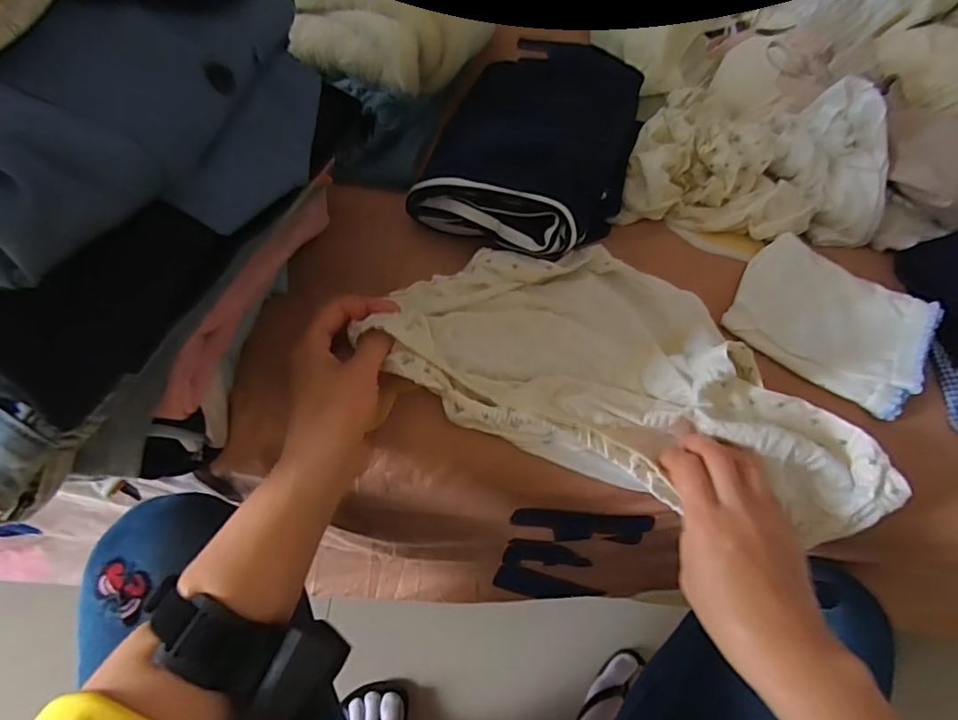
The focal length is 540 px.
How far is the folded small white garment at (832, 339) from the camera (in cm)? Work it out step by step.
Edge pixels: (739, 282), (924, 369)
Physical size ≈ 16.3 cm
Size in the image = √((924 − 739)² + (369 − 282)²) = 204 px
Depth = focal length × physical size / size in the image = 540 × 16.3 / 204 = 43.1 cm
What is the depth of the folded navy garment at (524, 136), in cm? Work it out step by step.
Edge pixels: (557, 41), (500, 249)
Physical size ≈ 20.5 cm
Size in the image = √((557 − 500)² + (249 − 41)²) = 216 px
Depth = focal length × physical size / size in the image = 540 × 20.5 / 216 = 51.2 cm
